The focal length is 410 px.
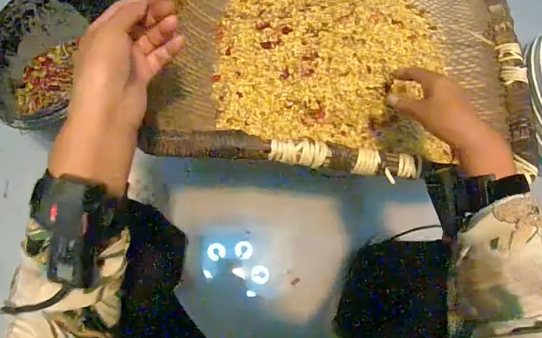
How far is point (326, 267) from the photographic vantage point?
0.81 m

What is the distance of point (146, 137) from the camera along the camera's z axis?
18.41 inches

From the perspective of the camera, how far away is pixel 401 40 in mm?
592

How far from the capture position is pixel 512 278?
0.966 feet

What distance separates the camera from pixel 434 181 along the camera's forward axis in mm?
406

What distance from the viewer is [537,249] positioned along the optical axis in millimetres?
296

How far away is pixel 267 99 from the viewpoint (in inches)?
22.02
